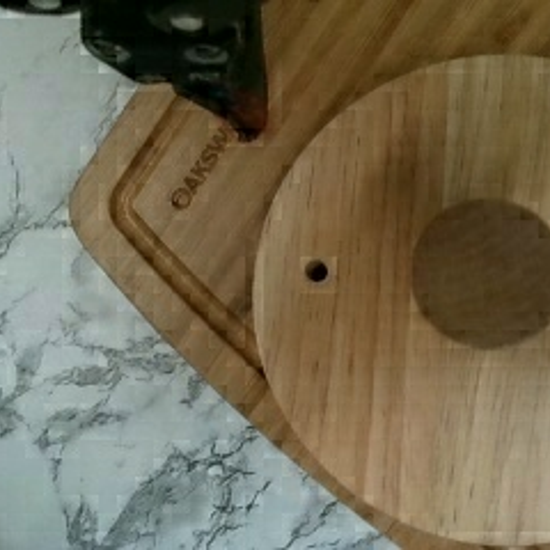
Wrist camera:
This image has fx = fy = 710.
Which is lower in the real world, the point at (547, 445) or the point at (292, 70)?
the point at (292, 70)
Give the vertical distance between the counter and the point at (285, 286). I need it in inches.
1.7 inches
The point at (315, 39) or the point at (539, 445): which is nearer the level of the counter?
the point at (315, 39)
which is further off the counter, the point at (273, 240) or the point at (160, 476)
the point at (273, 240)
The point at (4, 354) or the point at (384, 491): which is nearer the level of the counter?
the point at (4, 354)
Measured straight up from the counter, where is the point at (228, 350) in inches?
0.7 inches
